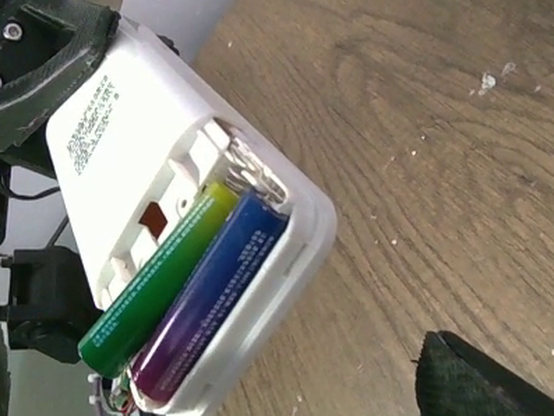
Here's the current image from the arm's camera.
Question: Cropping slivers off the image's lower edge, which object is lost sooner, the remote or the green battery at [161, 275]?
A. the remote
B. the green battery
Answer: B

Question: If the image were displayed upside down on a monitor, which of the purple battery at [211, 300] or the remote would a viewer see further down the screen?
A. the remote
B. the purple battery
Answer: A

